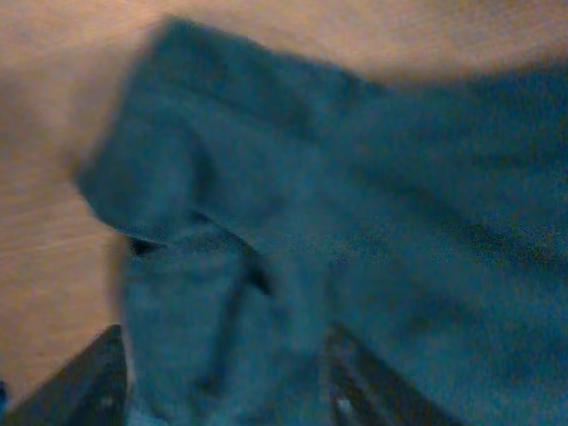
To get the cloth near (409, 215) centred in the shot as soon as possible, should the camera turn right or left?
(a) left
(b) right
b
After the wrist spins the camera 360 degrees about its viewing axis, where does the cloth near (409, 215) appear, right or left?
(a) right
(b) left
a
